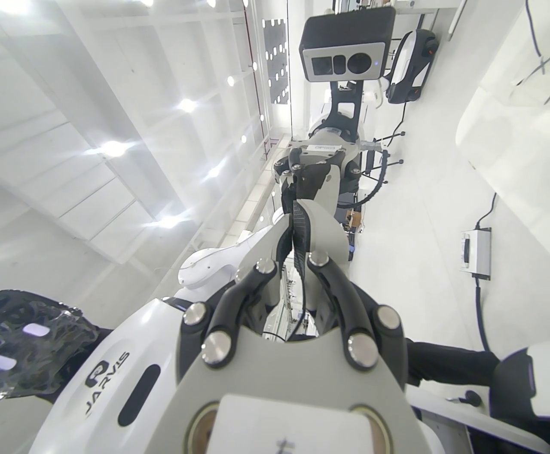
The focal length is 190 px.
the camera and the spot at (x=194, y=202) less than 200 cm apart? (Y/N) N.
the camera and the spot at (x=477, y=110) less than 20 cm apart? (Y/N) N.
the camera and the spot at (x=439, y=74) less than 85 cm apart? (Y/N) N.
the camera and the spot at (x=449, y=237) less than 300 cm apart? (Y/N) Y.
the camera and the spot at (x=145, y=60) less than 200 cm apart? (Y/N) N.
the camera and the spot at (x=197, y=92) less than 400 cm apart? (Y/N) N.
